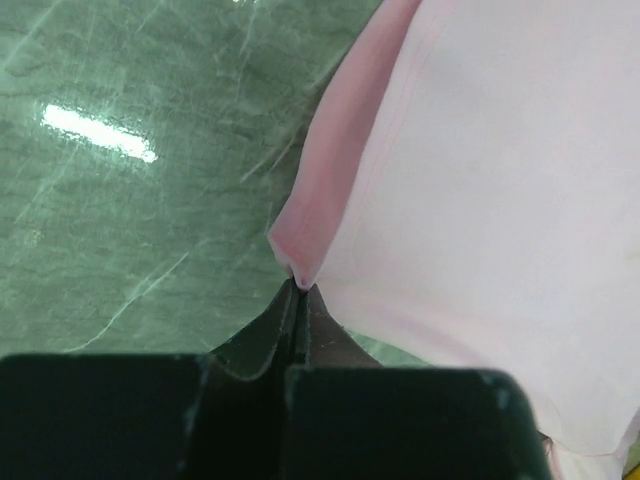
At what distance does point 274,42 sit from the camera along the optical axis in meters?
0.171

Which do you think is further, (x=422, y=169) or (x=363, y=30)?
(x=422, y=169)

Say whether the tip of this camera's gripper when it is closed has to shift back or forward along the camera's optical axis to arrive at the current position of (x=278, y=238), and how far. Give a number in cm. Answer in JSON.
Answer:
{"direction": "forward", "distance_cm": 7.0}

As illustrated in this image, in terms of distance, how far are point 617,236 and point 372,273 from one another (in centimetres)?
19.3

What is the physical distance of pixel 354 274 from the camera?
0.793 feet

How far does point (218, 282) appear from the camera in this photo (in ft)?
0.734

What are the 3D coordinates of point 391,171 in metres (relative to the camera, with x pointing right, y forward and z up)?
(0.041, 0.218, 0.039)

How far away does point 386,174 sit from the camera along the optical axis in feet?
0.715

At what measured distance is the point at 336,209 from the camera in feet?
0.723

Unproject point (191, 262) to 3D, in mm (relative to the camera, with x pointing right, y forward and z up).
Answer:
(-69, 213, -11)

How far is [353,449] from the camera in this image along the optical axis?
0.030 metres

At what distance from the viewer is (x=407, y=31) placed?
184 millimetres

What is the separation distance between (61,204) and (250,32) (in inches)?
4.60

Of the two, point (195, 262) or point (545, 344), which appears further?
point (545, 344)

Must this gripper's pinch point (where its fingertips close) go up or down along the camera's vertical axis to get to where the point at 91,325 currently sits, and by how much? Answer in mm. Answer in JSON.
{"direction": "down", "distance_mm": 28}

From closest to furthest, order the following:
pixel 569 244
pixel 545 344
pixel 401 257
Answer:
pixel 401 257, pixel 569 244, pixel 545 344

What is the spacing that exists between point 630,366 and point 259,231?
36.4 centimetres

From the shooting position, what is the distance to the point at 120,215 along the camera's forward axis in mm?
190

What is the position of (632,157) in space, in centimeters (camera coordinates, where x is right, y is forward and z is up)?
(20.6, 25.4, 5.6)

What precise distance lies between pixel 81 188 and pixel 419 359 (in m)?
0.241

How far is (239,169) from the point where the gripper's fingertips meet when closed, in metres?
0.078

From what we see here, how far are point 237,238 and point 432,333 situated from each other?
156 millimetres

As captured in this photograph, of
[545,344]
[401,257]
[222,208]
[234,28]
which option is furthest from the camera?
[545,344]

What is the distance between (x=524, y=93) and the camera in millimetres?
214

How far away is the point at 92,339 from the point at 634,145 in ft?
1.160

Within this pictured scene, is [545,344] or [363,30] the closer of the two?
[363,30]

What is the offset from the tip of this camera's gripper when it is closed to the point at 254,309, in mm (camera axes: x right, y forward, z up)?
(-33, 91, -23)
